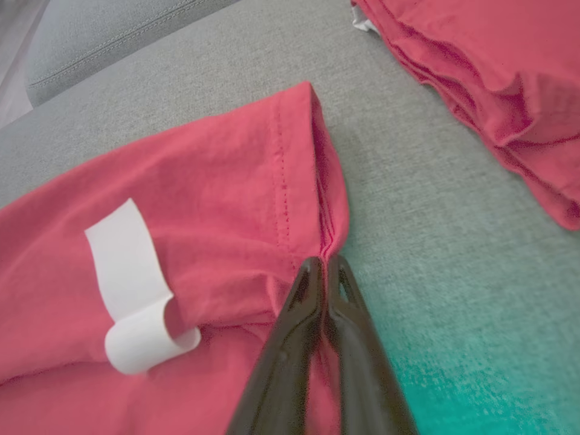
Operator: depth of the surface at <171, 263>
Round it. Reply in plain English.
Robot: In this image, the depth of the surface at <171, 263> is roughly 11 centimetres.
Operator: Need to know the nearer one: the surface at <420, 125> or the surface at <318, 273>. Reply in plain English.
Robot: Between the surface at <420, 125> and the surface at <318, 273>, the one closer to the camera is the surface at <318, 273>.
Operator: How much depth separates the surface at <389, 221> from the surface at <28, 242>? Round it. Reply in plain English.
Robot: How much farther the surface at <28, 242> is than the surface at <389, 221> from the camera: 4 centimetres.
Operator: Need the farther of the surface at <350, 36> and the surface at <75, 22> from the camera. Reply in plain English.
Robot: Comparing the surface at <75, 22> and the surface at <350, 36>, the more distant object is the surface at <75, 22>.
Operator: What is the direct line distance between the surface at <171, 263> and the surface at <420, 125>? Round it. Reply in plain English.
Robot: The surface at <171, 263> and the surface at <420, 125> are 11 centimetres apart.
